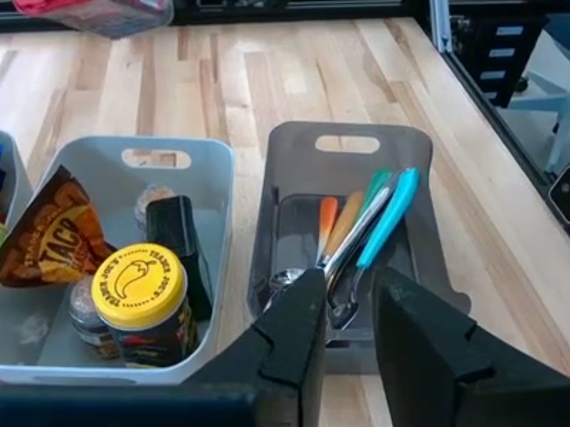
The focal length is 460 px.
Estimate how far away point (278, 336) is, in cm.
7.1
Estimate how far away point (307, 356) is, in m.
0.065
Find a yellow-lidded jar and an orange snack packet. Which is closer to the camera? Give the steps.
Yellow-lidded jar: pixel (140, 278), depth: about 24.7 cm
Orange snack packet: pixel (54, 249), depth: about 29.3 cm
Comparison: 24.7 < 29.3
Closer: yellow-lidded jar
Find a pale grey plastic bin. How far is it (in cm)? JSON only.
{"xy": [20, 342], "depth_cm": 29.3}
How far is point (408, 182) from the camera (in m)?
0.392
